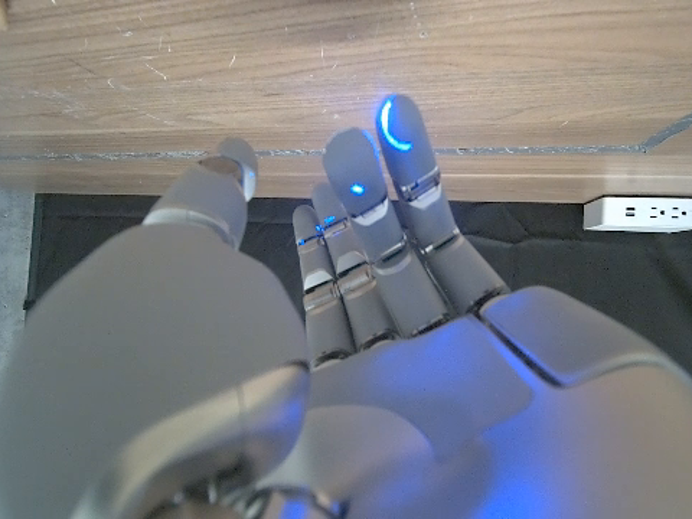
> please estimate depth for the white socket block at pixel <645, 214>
approx. 472 millimeters
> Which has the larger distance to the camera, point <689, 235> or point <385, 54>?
point <689, 235>
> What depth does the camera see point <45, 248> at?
approx. 898 millimeters
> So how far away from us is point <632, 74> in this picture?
approx. 205 millimeters
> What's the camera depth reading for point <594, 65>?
approx. 201 millimeters
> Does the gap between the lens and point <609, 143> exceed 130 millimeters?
yes
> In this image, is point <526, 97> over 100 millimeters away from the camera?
yes
